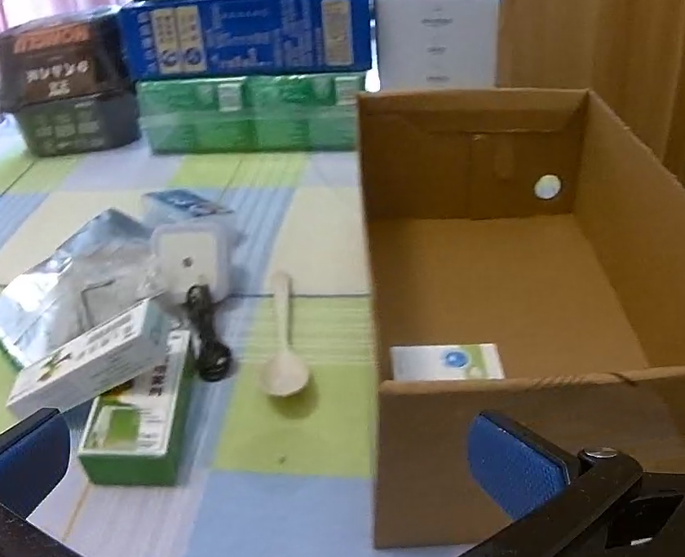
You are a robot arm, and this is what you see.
In the real scene, the white medicine box @ [88, 367] and the silver foil bag @ [59, 292] are separated by 10.7 centimetres, point to point.
Between the green box @ [141, 422] and the open cardboard box @ [581, 398], the distance is 24.2 centimetres.
The range from the camera to the silver foil bag @ [59, 292] is 42.1 centimetres.
Along the camera's viewing axis, the open cardboard box @ [581, 398] is 23.0 centimetres out.
The estimated distance from the white spoon @ [285, 349] to the spot at pixel [516, 345] is 16.5 centimetres.
